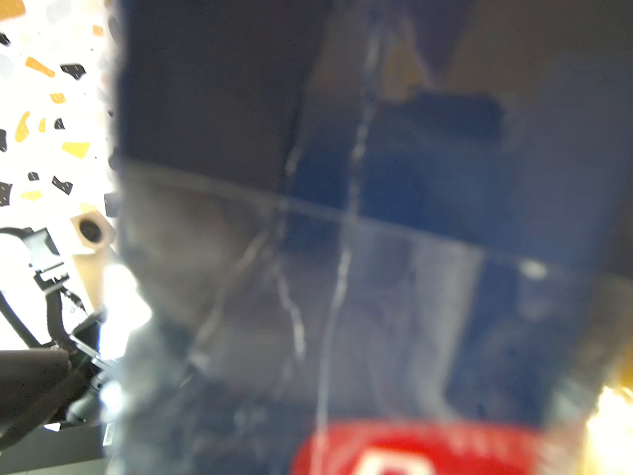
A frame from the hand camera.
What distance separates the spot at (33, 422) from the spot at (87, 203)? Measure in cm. 55.7 centimetres
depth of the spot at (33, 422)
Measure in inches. 8.6 inches
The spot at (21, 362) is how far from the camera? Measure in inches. 8.6 inches
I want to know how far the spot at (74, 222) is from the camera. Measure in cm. 22.1 centimetres
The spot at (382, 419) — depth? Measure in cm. 9.0 centimetres
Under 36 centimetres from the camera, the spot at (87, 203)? no
